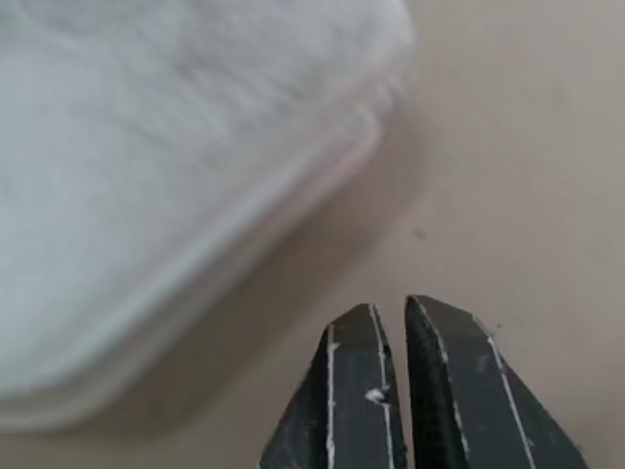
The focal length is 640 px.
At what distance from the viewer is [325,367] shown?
7.2cm

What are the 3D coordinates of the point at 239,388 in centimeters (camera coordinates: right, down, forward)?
(-1.1, 2.3, 9.6)

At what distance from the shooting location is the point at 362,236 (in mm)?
111

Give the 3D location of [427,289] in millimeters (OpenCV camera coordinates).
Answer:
(20, 9, 110)

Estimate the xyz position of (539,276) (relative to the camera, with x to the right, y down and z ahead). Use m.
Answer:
(0.041, 0.008, 0.114)

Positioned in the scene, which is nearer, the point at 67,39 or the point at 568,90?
the point at 67,39

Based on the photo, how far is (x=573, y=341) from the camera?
0.359ft

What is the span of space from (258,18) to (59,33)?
0.097 ft

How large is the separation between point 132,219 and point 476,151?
69 millimetres

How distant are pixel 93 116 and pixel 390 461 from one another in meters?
0.06

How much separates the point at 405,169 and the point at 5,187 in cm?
6.6

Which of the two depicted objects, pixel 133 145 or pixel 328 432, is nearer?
pixel 328 432

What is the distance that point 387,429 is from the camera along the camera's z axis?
6.5cm

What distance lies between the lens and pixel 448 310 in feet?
0.28

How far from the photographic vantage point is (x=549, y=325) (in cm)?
11.0

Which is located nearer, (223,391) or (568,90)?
(223,391)

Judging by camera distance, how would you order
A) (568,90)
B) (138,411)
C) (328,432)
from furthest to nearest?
(568,90) > (138,411) > (328,432)

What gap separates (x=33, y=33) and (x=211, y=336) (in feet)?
0.17

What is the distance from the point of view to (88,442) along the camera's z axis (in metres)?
0.09

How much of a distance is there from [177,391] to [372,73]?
0.184ft

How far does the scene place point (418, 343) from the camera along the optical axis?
0.08m

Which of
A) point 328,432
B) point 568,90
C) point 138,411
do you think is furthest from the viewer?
point 568,90

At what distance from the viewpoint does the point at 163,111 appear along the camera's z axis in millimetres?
91
